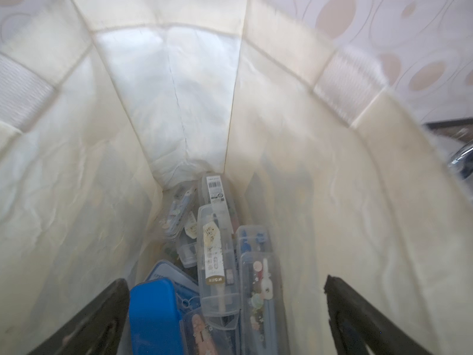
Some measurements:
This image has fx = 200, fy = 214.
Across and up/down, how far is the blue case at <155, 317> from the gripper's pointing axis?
7.4 cm to the left; 12.6 cm down
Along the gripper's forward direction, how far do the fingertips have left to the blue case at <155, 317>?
about 6.0 cm
